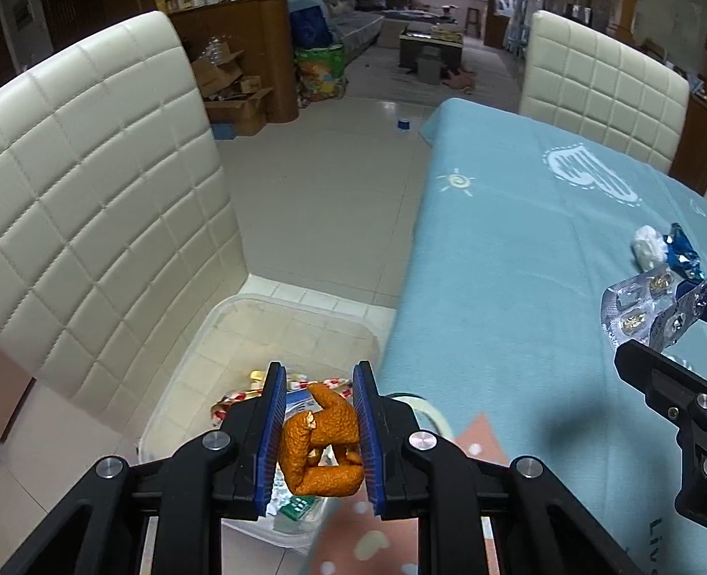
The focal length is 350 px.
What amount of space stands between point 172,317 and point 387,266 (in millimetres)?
955

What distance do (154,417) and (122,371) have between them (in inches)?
4.20

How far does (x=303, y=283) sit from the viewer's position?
126.7cm

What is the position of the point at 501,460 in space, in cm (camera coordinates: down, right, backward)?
(10.1, 9.0, -17.8)

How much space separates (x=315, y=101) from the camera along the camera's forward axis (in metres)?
2.329

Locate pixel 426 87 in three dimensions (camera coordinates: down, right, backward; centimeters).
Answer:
(-168.3, 65.5, -261.8)

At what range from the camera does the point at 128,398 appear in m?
0.398

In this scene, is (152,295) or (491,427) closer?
(491,427)

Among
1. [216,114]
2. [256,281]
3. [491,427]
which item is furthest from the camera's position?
[216,114]

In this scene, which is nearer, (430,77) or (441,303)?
(441,303)

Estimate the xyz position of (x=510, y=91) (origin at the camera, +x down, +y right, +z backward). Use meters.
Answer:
(-1.910, 1.596, -2.854)

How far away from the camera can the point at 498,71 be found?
3.339 m

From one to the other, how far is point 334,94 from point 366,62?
1.201 meters

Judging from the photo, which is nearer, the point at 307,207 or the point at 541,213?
the point at 541,213

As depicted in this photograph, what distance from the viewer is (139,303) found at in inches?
15.55

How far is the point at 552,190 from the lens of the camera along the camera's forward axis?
355 mm

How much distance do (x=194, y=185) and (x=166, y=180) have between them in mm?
52

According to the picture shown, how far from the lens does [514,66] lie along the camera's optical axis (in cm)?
365.8

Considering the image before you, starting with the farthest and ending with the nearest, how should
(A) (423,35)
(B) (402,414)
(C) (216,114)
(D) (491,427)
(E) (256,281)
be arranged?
1. (A) (423,35)
2. (C) (216,114)
3. (E) (256,281)
4. (D) (491,427)
5. (B) (402,414)

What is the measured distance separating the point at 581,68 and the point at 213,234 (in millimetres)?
744

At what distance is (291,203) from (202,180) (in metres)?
1.132

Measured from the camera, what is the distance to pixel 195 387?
39.4cm

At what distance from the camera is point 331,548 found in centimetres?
15.3
